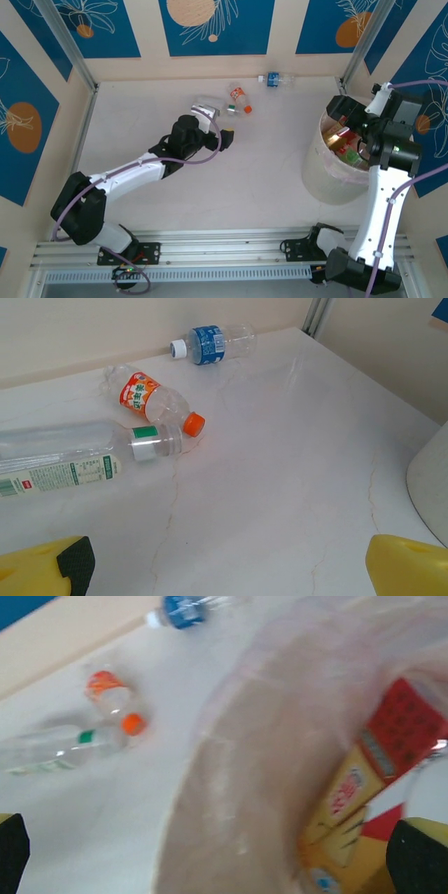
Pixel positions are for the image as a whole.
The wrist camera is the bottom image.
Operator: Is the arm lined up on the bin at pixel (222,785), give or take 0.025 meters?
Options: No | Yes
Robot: No
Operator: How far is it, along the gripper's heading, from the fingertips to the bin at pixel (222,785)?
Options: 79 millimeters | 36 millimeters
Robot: 79 millimeters
